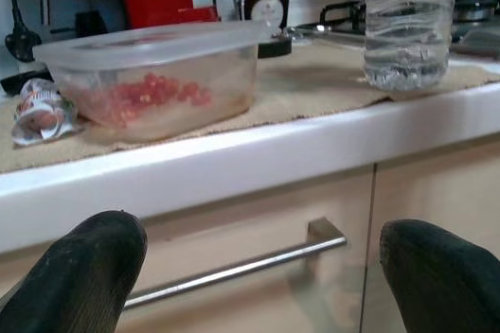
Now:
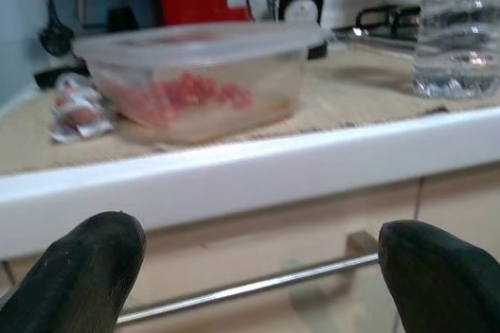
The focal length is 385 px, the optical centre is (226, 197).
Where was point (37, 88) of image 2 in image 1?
[4, 94]
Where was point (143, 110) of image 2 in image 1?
[102, 111]
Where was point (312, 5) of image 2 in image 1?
[278, 3]
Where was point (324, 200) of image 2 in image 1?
[281, 190]
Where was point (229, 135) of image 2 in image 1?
[186, 132]
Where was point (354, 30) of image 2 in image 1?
[318, 26]
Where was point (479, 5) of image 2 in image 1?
[417, 0]
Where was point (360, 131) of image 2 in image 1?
[310, 122]
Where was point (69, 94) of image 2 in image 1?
[30, 99]
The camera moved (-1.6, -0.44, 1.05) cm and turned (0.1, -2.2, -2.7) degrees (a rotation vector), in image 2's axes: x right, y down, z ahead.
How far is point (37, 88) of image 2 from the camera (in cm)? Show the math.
In image 1: (4, 94)
Lens distortion: small
With the camera's turn undone = (4, 94) rotated by (-0.1, 2.2, 2.7) degrees = (28, 87)
Disparity in x = 28 - 37 = -9 px, too small to triangulate
Estimated depth ≈ 45.7 cm
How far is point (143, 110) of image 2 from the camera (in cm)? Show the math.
In image 1: (102, 111)
Lens distortion: small
With the camera's turn undone = (102, 111) rotated by (-0.1, 2.2, 2.7) degrees = (122, 107)
Disparity in x = 122 - 143 = -21 px
Pixels from centre = 122 - 226 = -104 px
Depth = (focal length × move right - pixels from centre × move ahead) / disparity = (385 × (-1.6) - (-104) × 1.05) / (-21) = (-616 - (-109.2)) / (-21) = -506.8 / (-21) = 24.1 cm
